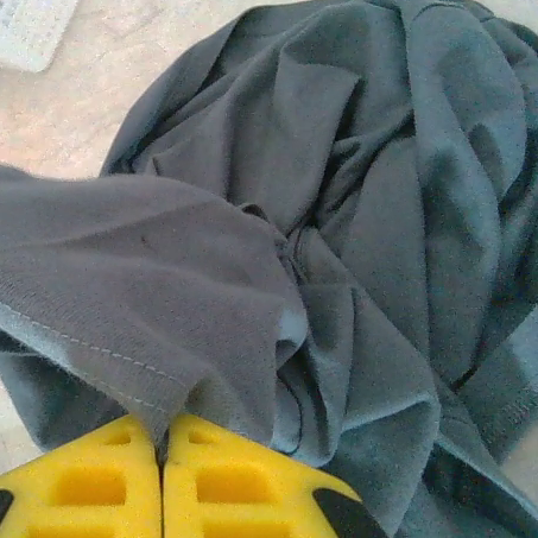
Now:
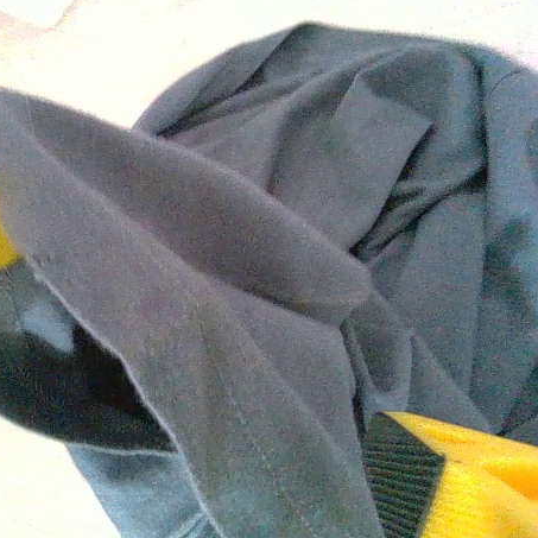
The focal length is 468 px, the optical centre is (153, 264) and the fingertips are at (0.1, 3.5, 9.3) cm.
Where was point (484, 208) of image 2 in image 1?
[416, 149]
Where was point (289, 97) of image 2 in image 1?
[233, 85]
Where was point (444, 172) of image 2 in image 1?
[378, 122]
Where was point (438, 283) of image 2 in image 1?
[384, 231]
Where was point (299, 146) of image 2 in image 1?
[253, 128]
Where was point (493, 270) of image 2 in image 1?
[432, 208]
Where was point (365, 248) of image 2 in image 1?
[322, 212]
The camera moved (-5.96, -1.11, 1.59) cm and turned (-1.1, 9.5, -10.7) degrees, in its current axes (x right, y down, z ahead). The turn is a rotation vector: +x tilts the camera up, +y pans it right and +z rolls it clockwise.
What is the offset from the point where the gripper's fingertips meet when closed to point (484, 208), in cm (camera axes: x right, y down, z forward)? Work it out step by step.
Same point in image 1: (416, 149)
Lens distortion: small
Without the rotation = (416, 149) rotated by (1.1, -9.5, 10.7) degrees = (339, 189)
Shift in x = 339 - 484 = -145 px
Pixels from centre = 339 - 153 = 186 px
Depth = (focal length * move right - pixels from centre * move ahead) / shift = (468 * (-5.96) - 186 * 1.59) / (-145) = (-2789.28 - 295.74) / (-145) = -3085.02 / (-145) = 21.3 cm
Right of the camera: about 15.3 cm
Down from the camera: about -2.6 cm
From the fingertips = (right, down, depth) - fingertips = (15.3, -2.6, 21.3) - (0.1, 3.5, 9.3) = (15.2, -6.1, 12.0) cm
Between the fingers? no
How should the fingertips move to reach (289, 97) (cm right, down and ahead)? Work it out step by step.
Same point in image 1: (233, 85)
Lens distortion: small
Without the rotation = (233, 85) rotated by (1.1, -9.5, 10.7) degrees = (187, 89)
Shift in x = 187 - 289 = -102 px
Pixels from centre = 187 - 153 = 34 px
Depth = (focal length * move right - pixels from centre * move ahead) / shift = (468 * (-5.96) - 34 * 1.59) / (-102) = (-2789.28 - 54.06) / (-102) = -2843.34 / (-102) = 27.9 cm
Right of the camera = (x - centre x) * depth / focal length = (289 - 153) * 27.9 / 468 = 8.1 cm
Down from the camera = (y - centre y) * depth / focal length = (97 - 264) * 27.9 / 468 = -10.0 cm
From the fingertips = (right, down, depth) - fingertips = (8.1, -10.0, 27.9) - (0.1, 3.5, 9.3) = (8.0, -13.5, 18.6) cm
Between the fingers? no
